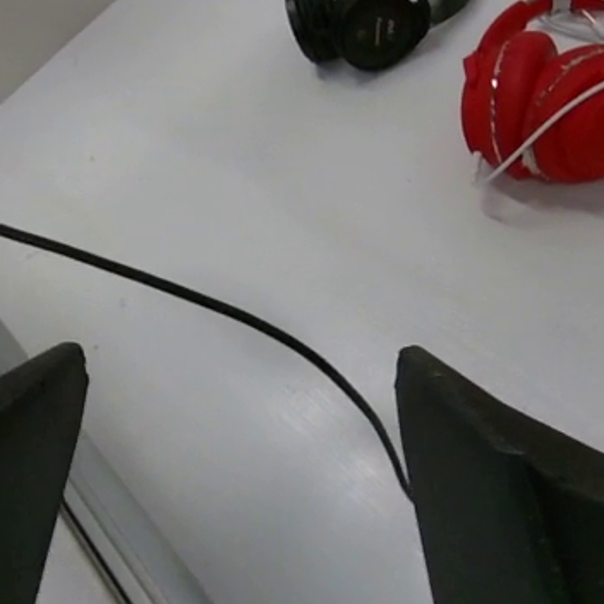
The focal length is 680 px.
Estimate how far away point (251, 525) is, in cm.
39.1
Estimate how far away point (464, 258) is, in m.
0.432
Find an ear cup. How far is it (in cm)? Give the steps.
Location: (501, 72)
Edges: (473, 150), (520, 34)
Apparent size = sqrt((520 - 473)^2 + (150 - 34)^2) = 125 px
Real size ≈ 7.5 cm
Distance = focal length * real size / apparent size = 680 * 7.5 / 125 = 40.8 cm
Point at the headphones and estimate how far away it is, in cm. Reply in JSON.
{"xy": [369, 21], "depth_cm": 52.5}
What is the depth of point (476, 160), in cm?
43.2
